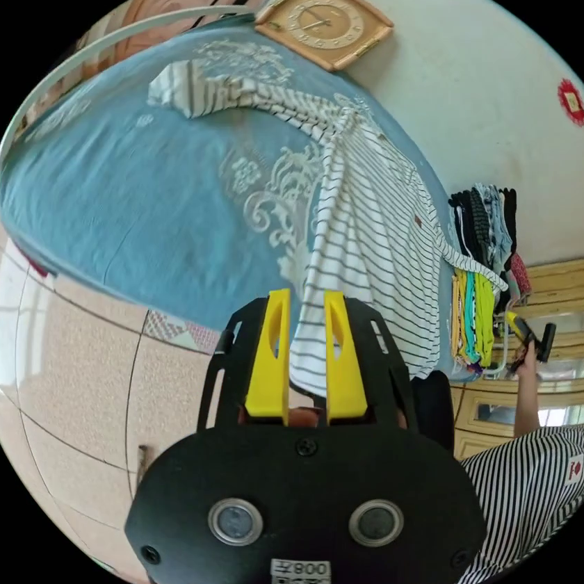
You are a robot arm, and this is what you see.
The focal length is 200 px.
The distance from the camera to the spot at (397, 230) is 20.1 in.
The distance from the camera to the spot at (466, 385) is 59.0 in.
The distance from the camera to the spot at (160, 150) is 8.5 in.
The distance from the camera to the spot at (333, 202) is 14.3 in.
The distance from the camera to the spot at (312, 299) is 11.8 in.
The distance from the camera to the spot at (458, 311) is 28.7 in.
